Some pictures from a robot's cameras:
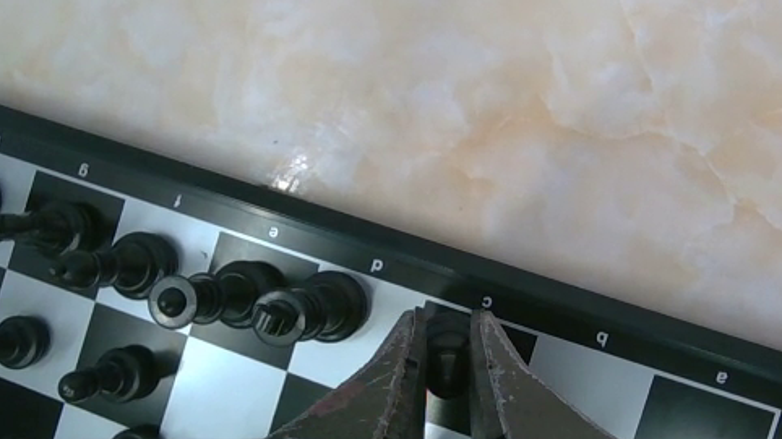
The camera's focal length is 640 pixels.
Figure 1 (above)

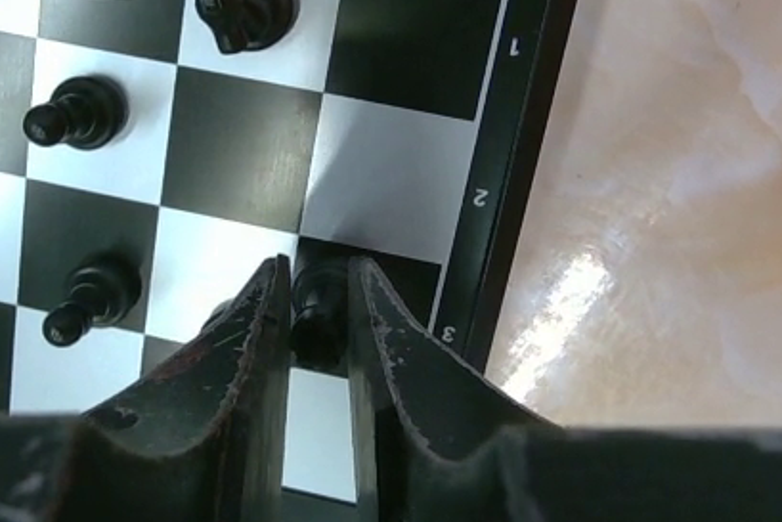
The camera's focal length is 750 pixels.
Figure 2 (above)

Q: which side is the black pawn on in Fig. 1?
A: Left.
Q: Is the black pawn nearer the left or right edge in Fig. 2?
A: Left.
